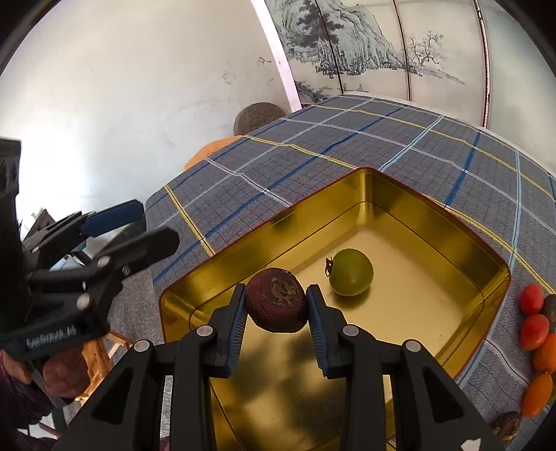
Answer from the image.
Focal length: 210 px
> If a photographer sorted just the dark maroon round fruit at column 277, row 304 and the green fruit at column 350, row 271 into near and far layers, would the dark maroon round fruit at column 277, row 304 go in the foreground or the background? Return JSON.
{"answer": "the foreground"}
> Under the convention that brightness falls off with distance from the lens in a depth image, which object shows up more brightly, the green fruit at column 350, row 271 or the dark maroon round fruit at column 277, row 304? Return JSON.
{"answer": "the dark maroon round fruit"}
